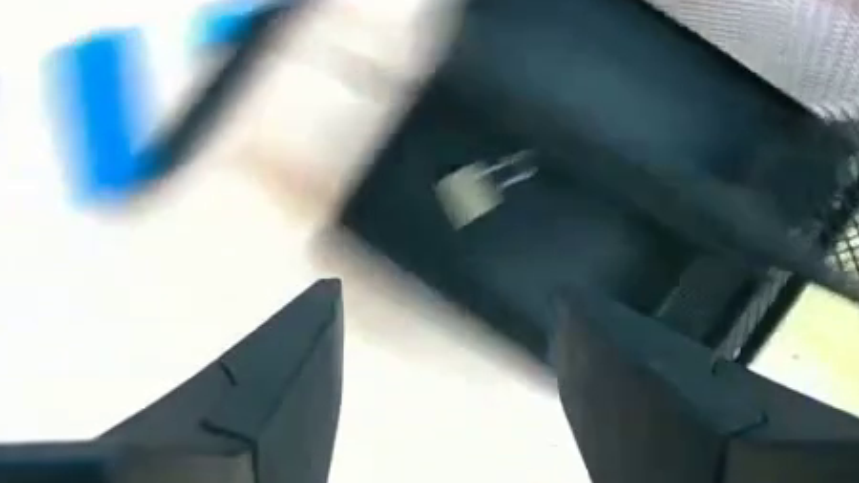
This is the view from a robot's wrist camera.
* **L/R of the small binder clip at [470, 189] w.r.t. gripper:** right
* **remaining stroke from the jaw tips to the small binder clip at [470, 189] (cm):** 8.9
